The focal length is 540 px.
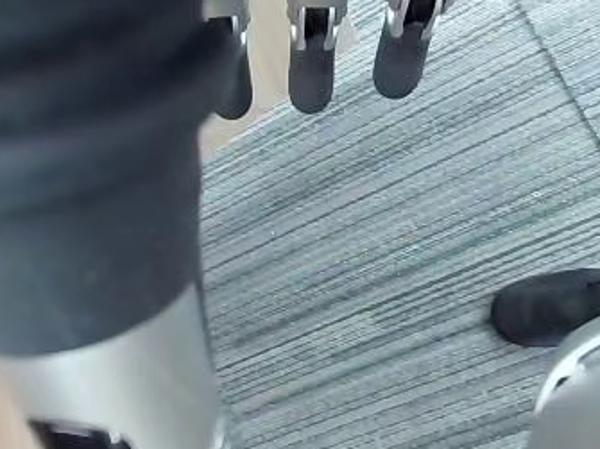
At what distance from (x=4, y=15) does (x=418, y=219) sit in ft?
1.880

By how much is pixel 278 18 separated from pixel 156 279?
1.501 feet

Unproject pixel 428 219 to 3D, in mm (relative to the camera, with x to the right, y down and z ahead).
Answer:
(134, -6, 590)

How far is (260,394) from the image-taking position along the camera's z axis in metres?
0.606

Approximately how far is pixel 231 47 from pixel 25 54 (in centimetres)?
2.8

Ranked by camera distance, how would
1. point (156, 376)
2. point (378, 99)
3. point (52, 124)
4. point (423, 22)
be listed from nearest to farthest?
point (52, 124) < point (156, 376) < point (423, 22) < point (378, 99)

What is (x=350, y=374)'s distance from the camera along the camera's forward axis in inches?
23.04

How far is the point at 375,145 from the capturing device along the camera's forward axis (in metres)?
0.618

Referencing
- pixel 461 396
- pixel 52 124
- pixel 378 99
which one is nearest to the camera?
pixel 52 124

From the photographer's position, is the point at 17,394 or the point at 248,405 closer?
the point at 17,394

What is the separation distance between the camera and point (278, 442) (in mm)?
593

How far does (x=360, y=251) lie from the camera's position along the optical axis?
603 mm

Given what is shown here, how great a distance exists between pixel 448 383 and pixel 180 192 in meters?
0.547

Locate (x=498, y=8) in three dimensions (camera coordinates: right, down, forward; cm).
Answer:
(21.0, -23.1, 60.5)

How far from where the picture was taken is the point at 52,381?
0.066 metres

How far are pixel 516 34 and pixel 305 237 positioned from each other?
1.008 feet

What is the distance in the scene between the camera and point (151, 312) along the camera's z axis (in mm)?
65

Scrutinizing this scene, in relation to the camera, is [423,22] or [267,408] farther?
[267,408]

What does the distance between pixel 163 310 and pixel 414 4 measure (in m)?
0.121

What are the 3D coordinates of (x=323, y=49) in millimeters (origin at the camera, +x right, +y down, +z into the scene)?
(7, -59, 185)

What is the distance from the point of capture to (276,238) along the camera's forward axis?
631 mm

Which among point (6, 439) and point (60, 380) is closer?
point (60, 380)

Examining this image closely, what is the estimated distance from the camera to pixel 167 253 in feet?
0.215
